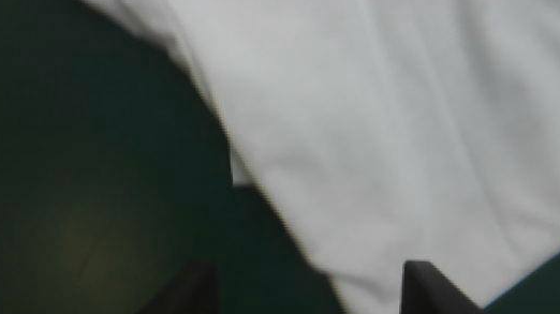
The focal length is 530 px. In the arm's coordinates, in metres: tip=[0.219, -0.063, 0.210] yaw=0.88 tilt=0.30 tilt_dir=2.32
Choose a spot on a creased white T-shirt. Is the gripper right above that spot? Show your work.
Creased white T-shirt: pixel (430, 93)
Where the gripper would land: (300, 210)
Error right in the image ≈ 0.063 m
Error up in the image ≈ 0.052 m
Image right, in the arm's axes = (cos(yaw), sin(yaw)) = (cos(0.88), sin(0.88)) = (0.637, 0.771)
Image up, in the arm's axes = (-sin(yaw), cos(yaw)) = (-0.771, 0.637)
Move = error right * image right + error up * image up = 0.063 * (0.637, 0.771) + 0.052 * (-0.771, 0.637) = (0.000, 0.082) m
Target = tip + move = (0.219, -0.063) + (0.000, 0.082) = (0.219, 0.019) m
Length of the move = sqrt(0.000^2 + 0.082^2) = 0.082 m
Lined up (within 0.02 m)? 0.082 >= 0.02, so no
